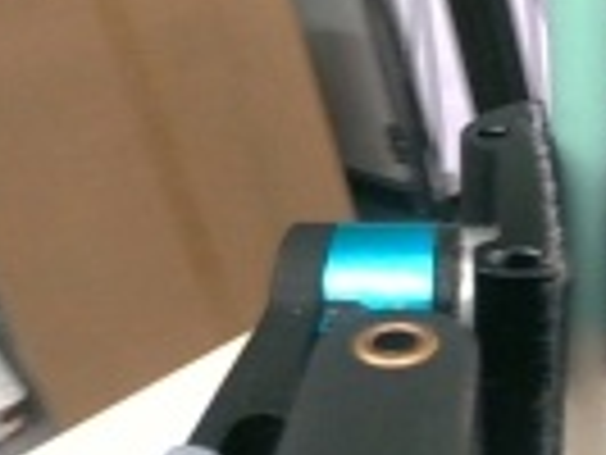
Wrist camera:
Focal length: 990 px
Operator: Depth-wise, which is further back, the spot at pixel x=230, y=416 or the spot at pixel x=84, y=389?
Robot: the spot at pixel x=84, y=389
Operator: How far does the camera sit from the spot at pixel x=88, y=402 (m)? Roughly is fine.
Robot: 2.2m
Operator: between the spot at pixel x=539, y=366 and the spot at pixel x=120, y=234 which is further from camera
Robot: the spot at pixel x=120, y=234
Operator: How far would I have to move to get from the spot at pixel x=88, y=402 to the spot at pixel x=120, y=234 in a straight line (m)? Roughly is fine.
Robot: 0.4m
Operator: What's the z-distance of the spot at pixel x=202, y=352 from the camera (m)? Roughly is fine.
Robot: 2.3m
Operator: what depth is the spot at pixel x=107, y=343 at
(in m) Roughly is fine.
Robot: 2.2m
